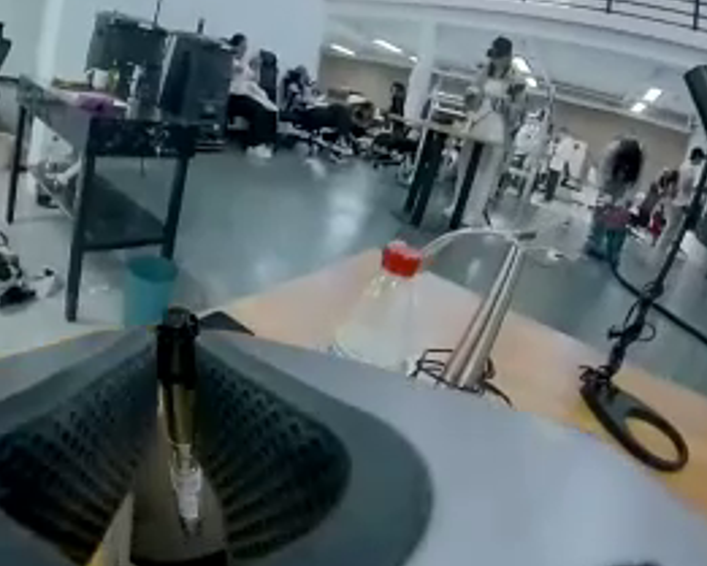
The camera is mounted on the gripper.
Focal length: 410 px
The surface at (9, 301) sits 1.32 m from the camera.
The surface at (521, 12) lies at roughly 4.50 m from the camera.
In camera coordinates, the surface at (570, 125) has a depth of 5.33 m.
The vector from the surface at (448, 58) to the surface at (199, 182) has a length of 3.81 m.
